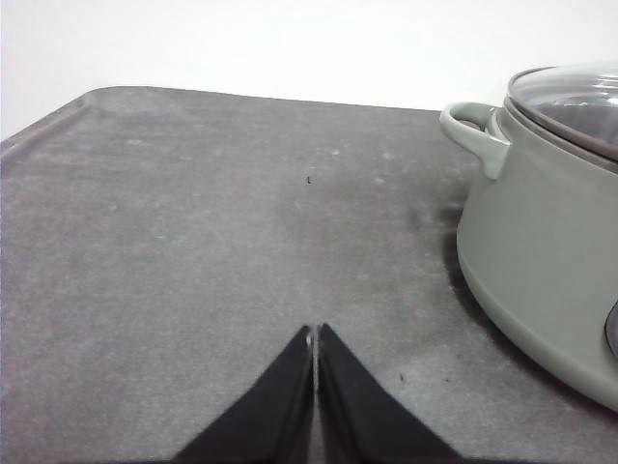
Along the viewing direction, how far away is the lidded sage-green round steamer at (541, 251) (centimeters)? Around 23.1 centimeters.
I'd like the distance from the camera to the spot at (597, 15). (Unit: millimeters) About 641 millimeters from the camera.
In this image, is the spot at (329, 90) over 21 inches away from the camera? yes
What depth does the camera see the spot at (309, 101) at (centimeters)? 72.0 centimeters from the camera.
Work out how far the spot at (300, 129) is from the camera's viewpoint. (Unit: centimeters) That's 60.8 centimeters.
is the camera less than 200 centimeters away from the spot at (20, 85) yes
